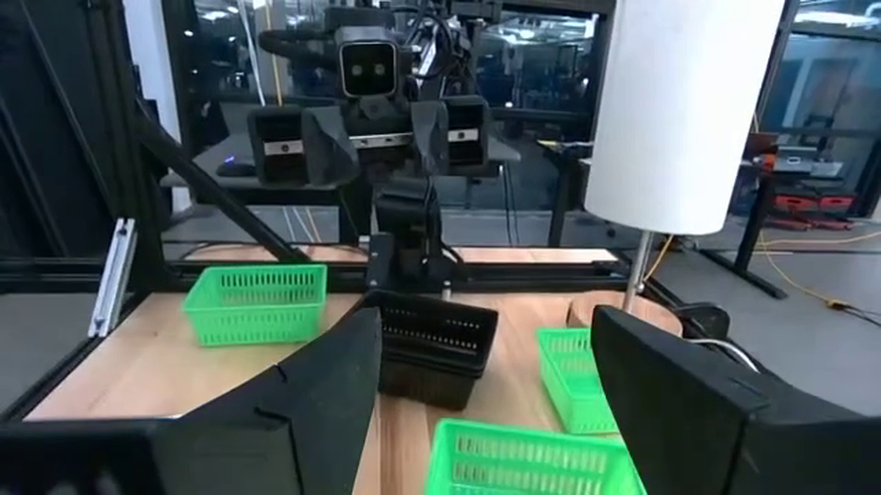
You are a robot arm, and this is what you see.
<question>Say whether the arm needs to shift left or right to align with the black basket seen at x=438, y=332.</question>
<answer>left</answer>
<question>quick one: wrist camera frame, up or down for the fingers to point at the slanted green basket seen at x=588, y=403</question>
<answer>down</answer>
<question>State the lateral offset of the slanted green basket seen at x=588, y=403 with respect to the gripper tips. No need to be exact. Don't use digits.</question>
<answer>one hundred twelve millimetres right</answer>
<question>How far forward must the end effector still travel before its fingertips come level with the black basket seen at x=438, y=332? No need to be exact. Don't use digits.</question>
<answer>three hundred fifty-two millimetres</answer>
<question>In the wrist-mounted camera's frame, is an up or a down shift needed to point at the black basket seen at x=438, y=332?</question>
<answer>down</answer>
